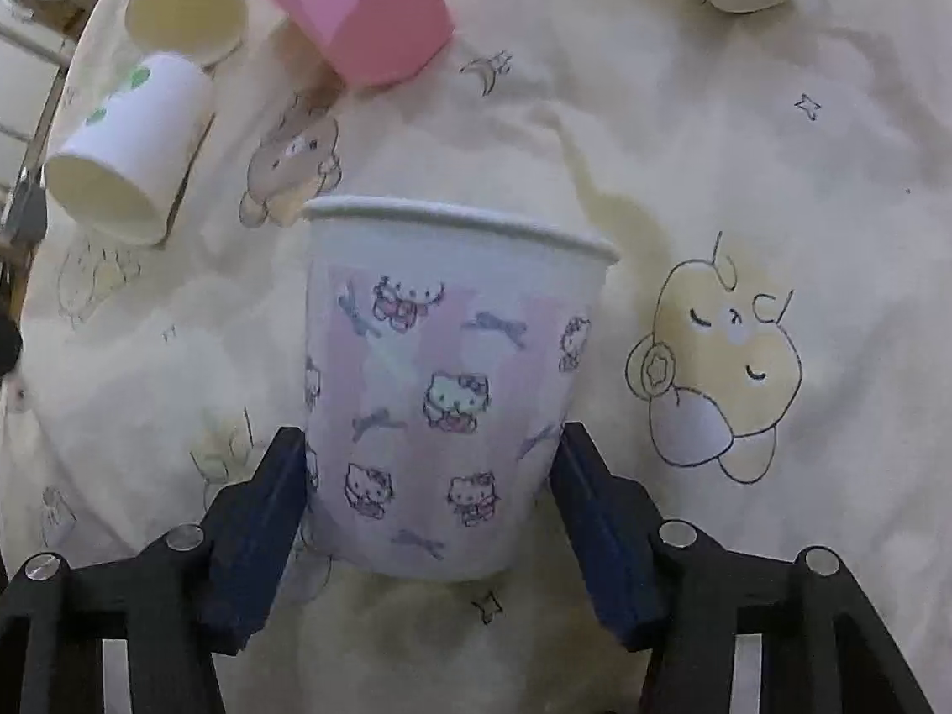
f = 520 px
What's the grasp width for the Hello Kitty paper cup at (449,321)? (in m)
Around 0.049 m, I'd say.
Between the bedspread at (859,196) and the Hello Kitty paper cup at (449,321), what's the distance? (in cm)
Roughly 12.5 cm.
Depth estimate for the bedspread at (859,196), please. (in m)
It's roughly 0.105 m from the lens.
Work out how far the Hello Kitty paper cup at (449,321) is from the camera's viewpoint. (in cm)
Looks like 8.1 cm.
